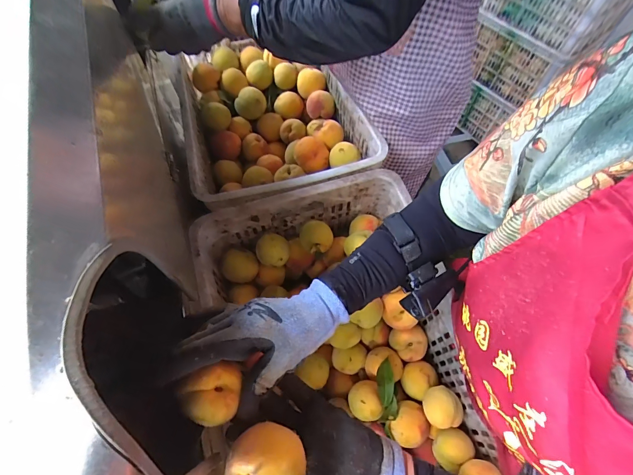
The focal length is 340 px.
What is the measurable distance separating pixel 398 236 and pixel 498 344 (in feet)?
0.476

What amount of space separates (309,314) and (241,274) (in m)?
0.319

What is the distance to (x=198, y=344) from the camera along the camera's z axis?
290mm

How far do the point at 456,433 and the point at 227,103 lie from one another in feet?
2.648

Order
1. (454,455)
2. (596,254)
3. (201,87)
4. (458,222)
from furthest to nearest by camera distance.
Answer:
(201,87) → (454,455) → (458,222) → (596,254)

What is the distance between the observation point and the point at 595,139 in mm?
211

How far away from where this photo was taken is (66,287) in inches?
7.89

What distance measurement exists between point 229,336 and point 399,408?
39.1 centimetres

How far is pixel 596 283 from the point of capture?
0.203 metres

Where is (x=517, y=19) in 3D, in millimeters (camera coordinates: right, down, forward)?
(898, -972, 1497)

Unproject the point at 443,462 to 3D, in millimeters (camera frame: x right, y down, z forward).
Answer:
(196, 345, 516)

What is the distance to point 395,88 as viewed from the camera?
0.581 m

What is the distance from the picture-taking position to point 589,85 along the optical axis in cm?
21.1

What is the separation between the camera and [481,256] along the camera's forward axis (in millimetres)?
314

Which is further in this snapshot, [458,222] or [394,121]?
[394,121]

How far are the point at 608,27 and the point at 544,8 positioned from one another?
24.3cm

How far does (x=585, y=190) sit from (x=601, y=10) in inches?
59.01

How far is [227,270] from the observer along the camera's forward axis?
611 mm

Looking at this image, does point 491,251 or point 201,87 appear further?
point 201,87

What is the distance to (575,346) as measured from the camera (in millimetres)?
213

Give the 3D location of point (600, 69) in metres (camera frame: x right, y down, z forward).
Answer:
(0.176, -0.104, 0.208)

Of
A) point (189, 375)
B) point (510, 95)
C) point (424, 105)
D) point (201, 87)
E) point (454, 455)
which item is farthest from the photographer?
point (510, 95)

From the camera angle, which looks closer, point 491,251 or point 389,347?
point 491,251
